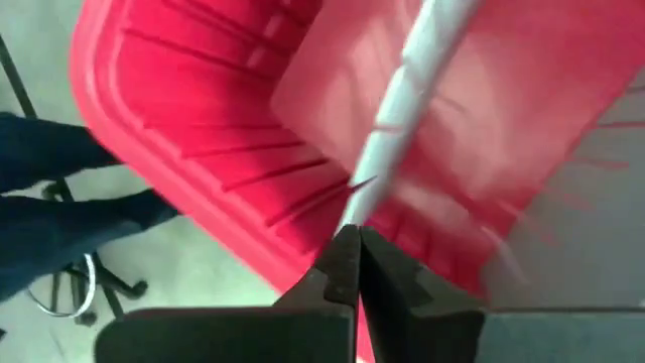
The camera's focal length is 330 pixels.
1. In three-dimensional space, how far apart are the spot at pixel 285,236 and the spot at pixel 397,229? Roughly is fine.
13 centimetres
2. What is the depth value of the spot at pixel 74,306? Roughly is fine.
136 centimetres
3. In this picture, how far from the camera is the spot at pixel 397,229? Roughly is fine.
28 centimetres
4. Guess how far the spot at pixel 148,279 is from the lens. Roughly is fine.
140 centimetres
